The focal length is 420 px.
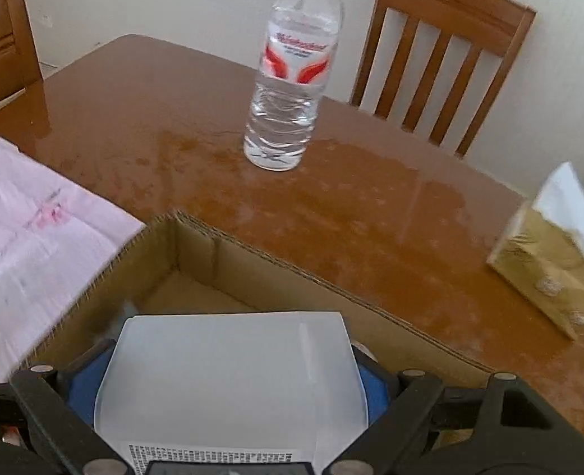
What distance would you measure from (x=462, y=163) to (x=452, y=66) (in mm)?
602

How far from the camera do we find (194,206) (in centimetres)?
36.5

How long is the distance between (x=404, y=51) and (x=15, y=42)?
0.870m

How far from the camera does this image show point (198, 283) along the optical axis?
300mm

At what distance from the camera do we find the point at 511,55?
847mm

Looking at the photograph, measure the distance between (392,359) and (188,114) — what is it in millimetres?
339

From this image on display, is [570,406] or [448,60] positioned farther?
[448,60]

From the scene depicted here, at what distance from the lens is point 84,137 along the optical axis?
1.303 feet

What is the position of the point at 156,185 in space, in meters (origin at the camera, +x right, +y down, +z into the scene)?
(-0.125, -0.049, 0.371)

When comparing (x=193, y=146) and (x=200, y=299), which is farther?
(x=193, y=146)

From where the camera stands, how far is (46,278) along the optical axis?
0.283m

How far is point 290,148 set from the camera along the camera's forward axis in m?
0.391

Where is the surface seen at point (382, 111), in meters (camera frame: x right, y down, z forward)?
(0.251, -0.339, 1.083)

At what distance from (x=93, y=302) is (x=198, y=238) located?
0.079 metres

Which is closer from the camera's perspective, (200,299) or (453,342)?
(200,299)

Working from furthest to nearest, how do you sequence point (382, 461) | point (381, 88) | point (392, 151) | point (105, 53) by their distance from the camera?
point (381, 88)
point (105, 53)
point (392, 151)
point (382, 461)

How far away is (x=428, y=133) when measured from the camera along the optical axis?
1.087 metres

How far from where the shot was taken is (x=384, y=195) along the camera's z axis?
42.3cm

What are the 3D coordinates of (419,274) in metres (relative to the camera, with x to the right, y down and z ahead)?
(0.117, 0.032, 0.368)

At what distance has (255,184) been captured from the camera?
1.302 ft

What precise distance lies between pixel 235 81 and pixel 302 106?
19.3cm

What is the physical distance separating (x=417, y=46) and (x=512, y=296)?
2.622 ft

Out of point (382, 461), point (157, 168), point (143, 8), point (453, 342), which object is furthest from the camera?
point (143, 8)
